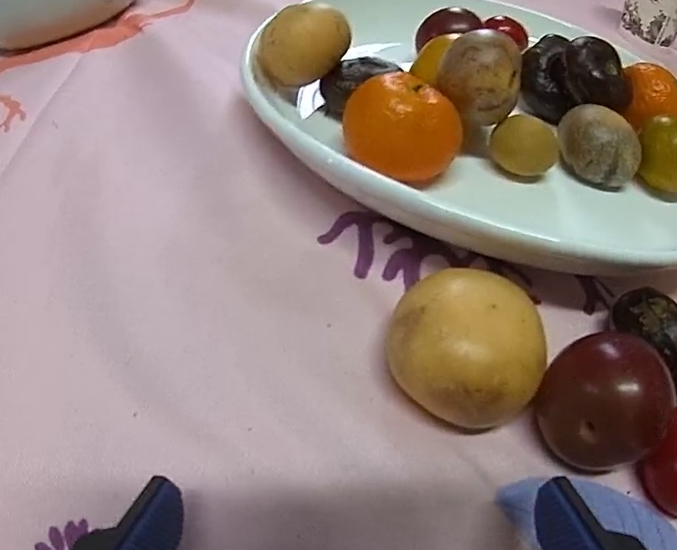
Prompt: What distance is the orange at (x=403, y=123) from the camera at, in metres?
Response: It's 0.176 metres away.

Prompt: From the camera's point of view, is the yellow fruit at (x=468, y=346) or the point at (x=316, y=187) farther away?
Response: It would be the point at (x=316, y=187).

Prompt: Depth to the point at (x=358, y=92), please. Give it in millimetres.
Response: Depth: 183 millimetres.

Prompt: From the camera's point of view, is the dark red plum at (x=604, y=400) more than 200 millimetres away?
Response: no

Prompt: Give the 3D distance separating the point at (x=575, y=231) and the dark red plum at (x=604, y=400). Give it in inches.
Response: About 3.7 inches.

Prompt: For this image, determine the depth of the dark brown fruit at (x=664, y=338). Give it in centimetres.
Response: It's about 13.4 centimetres away.

